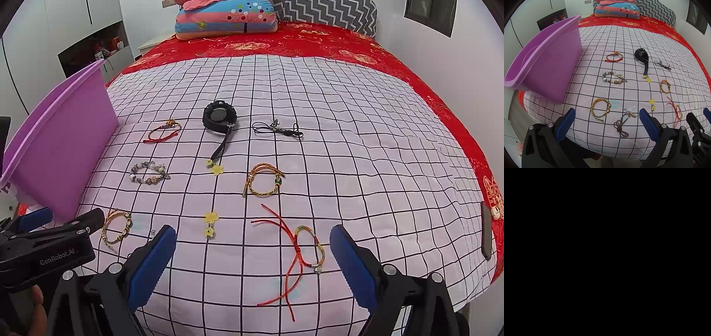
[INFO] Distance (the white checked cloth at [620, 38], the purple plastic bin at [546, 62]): 17 in
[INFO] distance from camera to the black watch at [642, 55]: 12 in
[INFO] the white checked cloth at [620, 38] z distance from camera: 16 in
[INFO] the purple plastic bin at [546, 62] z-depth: 5 in
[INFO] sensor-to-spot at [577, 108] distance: 9 in
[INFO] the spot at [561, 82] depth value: 8 in
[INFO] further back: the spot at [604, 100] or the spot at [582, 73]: the spot at [582, 73]
